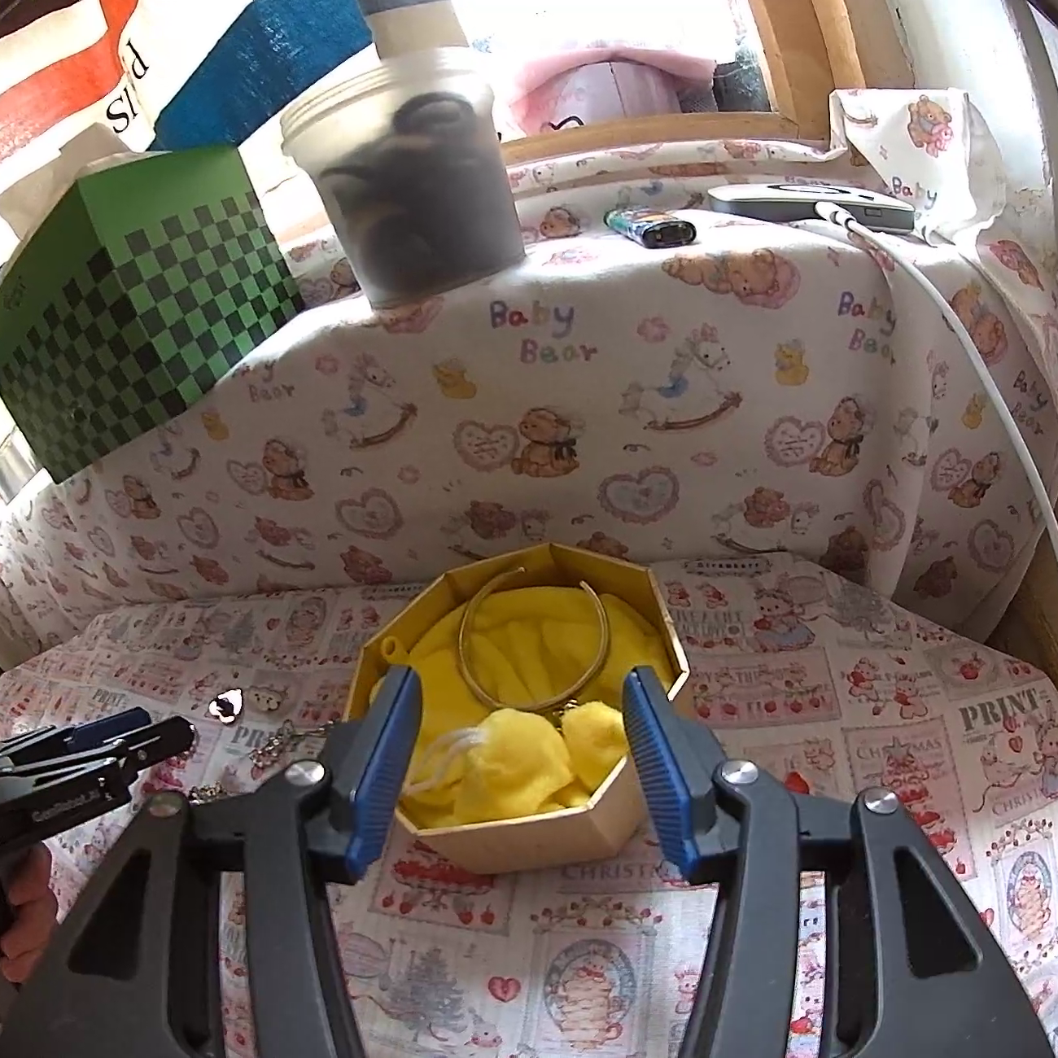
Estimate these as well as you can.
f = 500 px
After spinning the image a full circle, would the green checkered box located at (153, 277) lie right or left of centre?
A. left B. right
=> A.
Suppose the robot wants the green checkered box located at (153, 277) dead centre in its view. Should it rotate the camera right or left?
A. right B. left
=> B.
